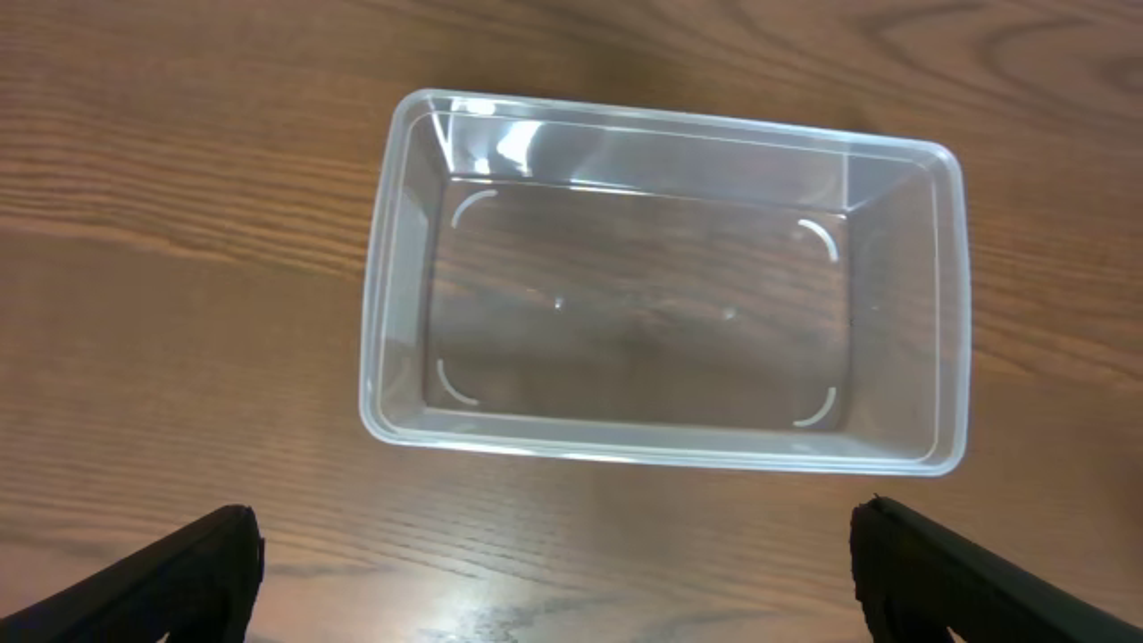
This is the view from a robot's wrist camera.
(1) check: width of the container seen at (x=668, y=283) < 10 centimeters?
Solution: no
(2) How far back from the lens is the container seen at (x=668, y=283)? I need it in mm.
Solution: around 406 millimeters
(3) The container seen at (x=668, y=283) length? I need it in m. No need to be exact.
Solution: around 0.32 meters
